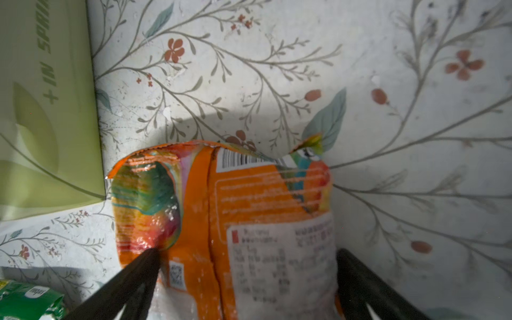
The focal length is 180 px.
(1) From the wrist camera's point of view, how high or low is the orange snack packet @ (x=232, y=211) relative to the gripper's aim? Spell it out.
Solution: Up: four centimetres
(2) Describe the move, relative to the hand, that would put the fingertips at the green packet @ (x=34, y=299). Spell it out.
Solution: Left: seventeen centimetres, down: eight centimetres and forward: two centimetres
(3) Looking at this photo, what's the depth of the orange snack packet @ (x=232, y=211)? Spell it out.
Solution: Seven centimetres
